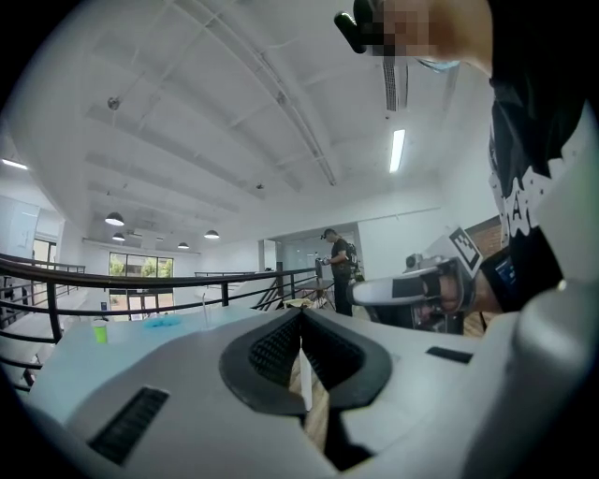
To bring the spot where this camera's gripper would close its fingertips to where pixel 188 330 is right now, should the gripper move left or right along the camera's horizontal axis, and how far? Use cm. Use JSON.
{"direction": "left", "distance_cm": 61.8}

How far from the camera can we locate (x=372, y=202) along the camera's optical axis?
3.78 metres

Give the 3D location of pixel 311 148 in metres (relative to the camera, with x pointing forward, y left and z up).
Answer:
(2.874, -0.240, 2.058)

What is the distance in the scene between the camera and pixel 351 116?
2.10 metres

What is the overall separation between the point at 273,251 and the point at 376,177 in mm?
4815

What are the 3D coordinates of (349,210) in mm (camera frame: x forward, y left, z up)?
(4038, -1452, 877)

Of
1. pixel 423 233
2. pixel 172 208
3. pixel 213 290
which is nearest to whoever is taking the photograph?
pixel 423 233

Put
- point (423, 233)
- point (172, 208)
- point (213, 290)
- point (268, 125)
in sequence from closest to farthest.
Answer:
1. point (268, 125)
2. point (423, 233)
3. point (172, 208)
4. point (213, 290)

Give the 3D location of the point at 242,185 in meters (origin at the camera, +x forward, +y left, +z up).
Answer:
(4.342, 1.899, 1.781)

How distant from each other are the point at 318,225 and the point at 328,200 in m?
0.86

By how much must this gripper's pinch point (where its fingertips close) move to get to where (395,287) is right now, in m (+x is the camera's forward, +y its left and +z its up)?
(0.015, -0.088, 0.005)

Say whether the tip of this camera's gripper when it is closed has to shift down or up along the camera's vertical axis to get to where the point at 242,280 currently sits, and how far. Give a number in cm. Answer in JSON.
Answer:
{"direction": "down", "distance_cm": 42.5}

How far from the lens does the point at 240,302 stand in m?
3.12

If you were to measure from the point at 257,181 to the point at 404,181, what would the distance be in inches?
176.49

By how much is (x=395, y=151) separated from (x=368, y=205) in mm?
1828

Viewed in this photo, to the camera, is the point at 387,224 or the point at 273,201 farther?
the point at 273,201

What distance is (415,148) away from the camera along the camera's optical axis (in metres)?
2.58

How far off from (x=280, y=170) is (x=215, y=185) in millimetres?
2317

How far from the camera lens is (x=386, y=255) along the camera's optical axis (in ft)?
11.62

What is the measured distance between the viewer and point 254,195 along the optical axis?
4832mm

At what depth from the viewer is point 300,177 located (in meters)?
4.17

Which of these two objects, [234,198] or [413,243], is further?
[234,198]

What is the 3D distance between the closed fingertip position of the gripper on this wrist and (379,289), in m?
0.07

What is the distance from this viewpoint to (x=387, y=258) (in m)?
3.52

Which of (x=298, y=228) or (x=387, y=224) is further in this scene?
(x=298, y=228)

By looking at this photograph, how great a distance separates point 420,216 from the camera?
10.494ft

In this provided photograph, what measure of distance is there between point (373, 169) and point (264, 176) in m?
3.29
